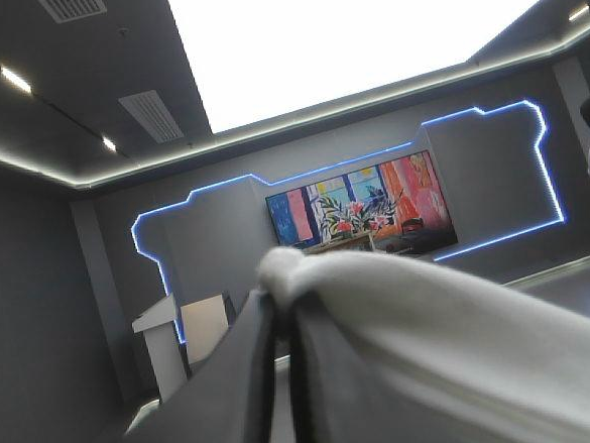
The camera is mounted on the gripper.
camera depth of the point at column 222, row 331: 5.08 metres
Euclidean the point at column 152, row 423–the point at column 222, row 331: 5.18 metres
depth to the point at column 495, row 187: 6.22 metres
depth of the point at column 445, row 212: 6.04 metres
